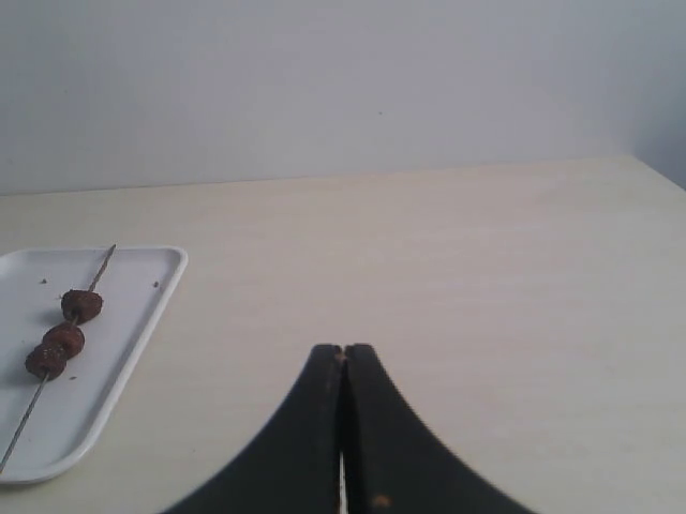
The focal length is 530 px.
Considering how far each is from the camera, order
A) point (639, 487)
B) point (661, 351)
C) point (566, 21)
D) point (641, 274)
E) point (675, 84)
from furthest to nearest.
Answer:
point (675, 84), point (566, 21), point (641, 274), point (661, 351), point (639, 487)

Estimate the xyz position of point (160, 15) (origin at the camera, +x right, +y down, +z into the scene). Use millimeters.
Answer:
(-194, -238, 573)

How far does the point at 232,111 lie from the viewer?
638mm

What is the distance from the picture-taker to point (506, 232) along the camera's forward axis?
1.806 ft

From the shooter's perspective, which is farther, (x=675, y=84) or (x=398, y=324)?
(x=675, y=84)

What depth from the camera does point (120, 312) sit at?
450 mm

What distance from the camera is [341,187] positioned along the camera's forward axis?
0.658m

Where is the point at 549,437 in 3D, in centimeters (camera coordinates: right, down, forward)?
(13.0, 12.5, 33.3)

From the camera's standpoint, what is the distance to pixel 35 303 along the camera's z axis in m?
0.463

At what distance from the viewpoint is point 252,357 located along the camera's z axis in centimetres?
40.1

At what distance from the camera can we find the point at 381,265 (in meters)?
0.504

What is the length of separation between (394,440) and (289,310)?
1.232 feet

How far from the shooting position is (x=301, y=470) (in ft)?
0.228

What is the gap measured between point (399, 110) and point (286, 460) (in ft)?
2.005

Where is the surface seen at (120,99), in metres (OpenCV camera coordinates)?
(-0.257, -0.161, 0.622)

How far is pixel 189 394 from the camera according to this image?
1.218 feet

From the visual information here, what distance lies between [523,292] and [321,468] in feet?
1.389

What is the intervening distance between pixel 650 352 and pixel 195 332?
34.7 cm

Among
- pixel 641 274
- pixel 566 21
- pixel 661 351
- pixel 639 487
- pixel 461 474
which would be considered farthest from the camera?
pixel 566 21

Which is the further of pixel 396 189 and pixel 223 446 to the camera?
pixel 396 189

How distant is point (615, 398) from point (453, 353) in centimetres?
10.9

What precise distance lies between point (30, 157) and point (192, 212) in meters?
0.225

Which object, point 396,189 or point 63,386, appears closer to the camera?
point 63,386
